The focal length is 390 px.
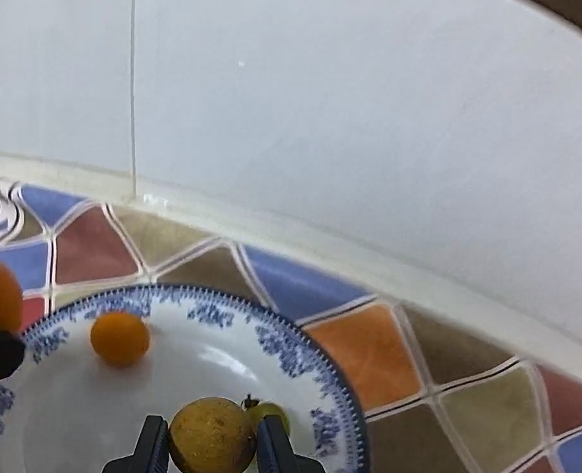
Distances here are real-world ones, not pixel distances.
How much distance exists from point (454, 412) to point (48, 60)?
0.40 m

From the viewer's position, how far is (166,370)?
211mm

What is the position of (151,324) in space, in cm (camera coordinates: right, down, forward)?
(-8.8, 5.5, 23.4)

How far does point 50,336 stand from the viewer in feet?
0.67

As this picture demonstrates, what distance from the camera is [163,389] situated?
200 mm

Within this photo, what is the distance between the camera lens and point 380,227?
25.5cm

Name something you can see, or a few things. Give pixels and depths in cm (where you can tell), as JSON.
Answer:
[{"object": "small green fruit", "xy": [266, 408]}, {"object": "small orange fruit", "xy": [119, 338], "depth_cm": 19.9}]

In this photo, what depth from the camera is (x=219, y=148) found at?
10.33 inches

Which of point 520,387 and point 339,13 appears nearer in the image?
point 339,13

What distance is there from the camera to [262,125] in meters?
0.25

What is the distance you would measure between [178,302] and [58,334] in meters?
0.08

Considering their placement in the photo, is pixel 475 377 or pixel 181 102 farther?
pixel 181 102

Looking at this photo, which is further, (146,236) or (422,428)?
(146,236)

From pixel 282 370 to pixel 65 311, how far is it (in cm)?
14.5

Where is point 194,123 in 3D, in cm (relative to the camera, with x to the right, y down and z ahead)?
(-6.3, -8.0, 25.8)

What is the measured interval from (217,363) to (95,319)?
0.08m

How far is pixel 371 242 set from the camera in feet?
0.86

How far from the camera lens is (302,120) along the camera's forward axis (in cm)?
23.7
